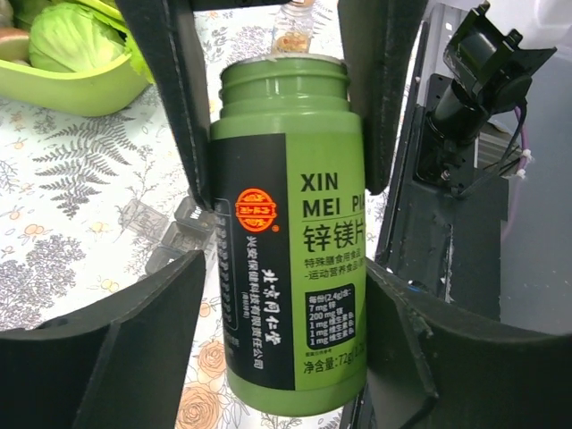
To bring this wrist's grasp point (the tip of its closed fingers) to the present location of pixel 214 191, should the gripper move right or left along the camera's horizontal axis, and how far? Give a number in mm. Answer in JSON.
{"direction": "left", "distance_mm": 18}

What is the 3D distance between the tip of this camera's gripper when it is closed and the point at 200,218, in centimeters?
19.6

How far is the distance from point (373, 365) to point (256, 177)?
0.227 feet

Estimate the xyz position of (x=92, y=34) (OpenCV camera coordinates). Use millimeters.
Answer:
(-184, -180, 341)

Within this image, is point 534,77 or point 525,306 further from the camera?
point 534,77

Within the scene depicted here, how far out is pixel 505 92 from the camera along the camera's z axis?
1.117 feet

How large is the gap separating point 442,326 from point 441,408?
0.61 inches

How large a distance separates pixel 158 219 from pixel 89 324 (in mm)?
273

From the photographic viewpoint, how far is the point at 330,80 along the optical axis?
9.5 centimetres

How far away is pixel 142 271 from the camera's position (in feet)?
1.064

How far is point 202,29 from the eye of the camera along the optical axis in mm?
503

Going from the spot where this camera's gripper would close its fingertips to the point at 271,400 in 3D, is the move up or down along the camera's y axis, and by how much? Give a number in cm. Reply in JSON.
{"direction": "down", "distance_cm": 3.5}

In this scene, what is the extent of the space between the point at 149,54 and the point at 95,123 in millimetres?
367

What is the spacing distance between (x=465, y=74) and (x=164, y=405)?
1.286 ft

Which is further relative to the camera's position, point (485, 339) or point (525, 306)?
point (525, 306)

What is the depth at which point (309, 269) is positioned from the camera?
0.310 feet

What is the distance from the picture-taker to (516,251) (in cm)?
38.1

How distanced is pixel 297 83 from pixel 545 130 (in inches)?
21.27

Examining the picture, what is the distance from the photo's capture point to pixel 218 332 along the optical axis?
306 mm

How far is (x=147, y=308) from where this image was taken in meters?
0.088

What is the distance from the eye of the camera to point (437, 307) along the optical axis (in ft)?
0.287

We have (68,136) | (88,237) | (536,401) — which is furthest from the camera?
(68,136)

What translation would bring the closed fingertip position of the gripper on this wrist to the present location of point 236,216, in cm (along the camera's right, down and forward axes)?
(-1.1, -1.8, -5.1)

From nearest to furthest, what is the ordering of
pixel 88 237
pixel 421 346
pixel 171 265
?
1. pixel 421 346
2. pixel 171 265
3. pixel 88 237

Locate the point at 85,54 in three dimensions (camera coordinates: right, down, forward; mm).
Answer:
(-189, -159, 339)

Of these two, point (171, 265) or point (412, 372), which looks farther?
point (171, 265)

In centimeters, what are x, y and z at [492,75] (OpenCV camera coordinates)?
(20.2, -13.5, 32.9)
